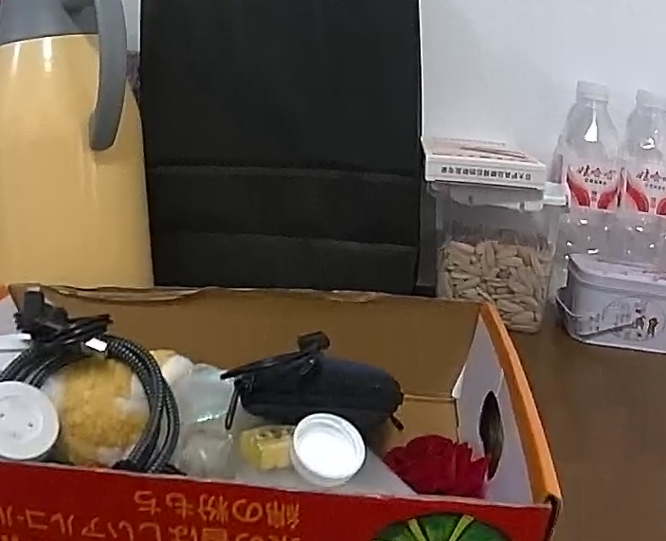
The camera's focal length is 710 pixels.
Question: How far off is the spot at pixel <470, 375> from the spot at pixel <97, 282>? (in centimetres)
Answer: Around 29.3 cm

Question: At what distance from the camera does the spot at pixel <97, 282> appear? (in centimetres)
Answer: Around 52.9 cm

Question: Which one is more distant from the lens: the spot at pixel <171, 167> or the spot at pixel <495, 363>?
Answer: The spot at pixel <171, 167>

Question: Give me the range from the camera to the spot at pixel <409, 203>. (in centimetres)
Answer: Around 60.0 cm

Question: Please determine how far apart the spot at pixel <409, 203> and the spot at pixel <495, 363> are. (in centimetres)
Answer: Around 25.9 cm

